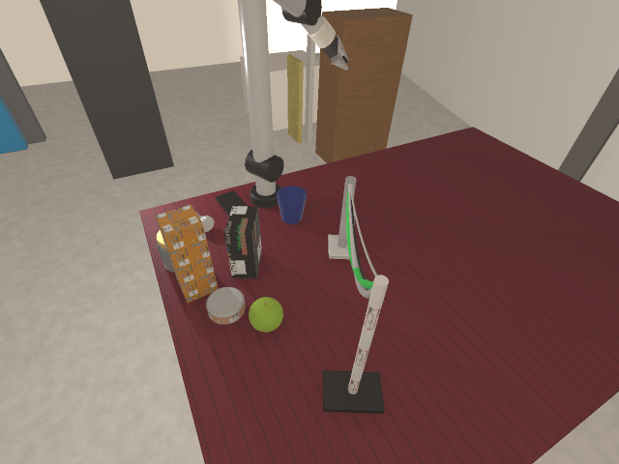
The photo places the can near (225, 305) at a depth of 763 millimetres.
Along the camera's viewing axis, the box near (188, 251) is 718 millimetres out.
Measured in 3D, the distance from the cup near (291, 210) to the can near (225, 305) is 345 millimetres.
